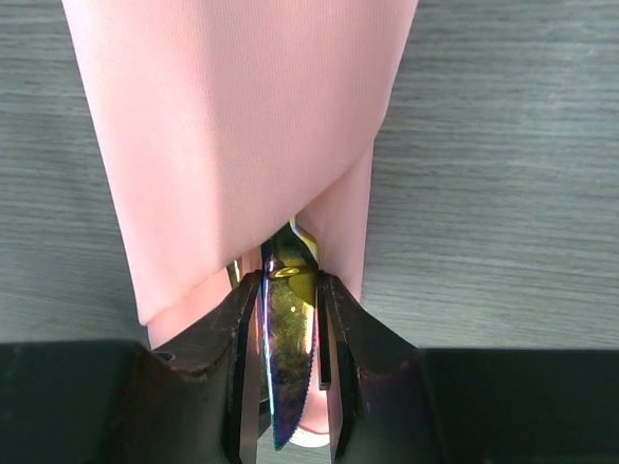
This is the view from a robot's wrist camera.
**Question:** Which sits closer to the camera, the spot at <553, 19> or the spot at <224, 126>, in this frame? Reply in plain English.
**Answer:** The closer one is the spot at <553, 19>.

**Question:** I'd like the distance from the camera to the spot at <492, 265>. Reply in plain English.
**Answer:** Somewhere near 5.5 inches.

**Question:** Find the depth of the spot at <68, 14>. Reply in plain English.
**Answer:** The depth is 4.5 inches.

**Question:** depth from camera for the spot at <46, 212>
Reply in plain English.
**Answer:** Depth: 6.5 inches.

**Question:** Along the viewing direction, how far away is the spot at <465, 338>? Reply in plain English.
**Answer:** 6.3 inches.

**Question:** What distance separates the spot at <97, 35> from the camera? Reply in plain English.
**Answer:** It's 4.6 inches away.

